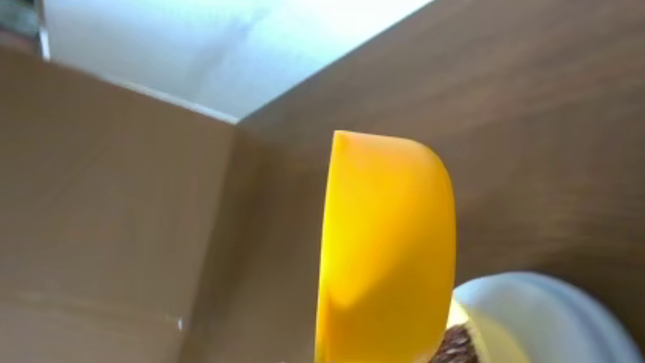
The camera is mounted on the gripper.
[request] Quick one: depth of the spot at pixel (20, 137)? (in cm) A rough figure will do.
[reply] roughly 88 cm
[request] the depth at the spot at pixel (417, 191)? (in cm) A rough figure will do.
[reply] roughly 12 cm
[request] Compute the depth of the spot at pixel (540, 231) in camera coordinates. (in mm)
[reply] roughly 303 mm
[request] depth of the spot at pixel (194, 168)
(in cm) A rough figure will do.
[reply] roughly 100 cm
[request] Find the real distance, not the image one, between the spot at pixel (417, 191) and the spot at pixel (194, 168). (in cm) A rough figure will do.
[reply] roughly 92 cm
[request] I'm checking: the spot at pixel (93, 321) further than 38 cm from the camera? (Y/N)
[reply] Y
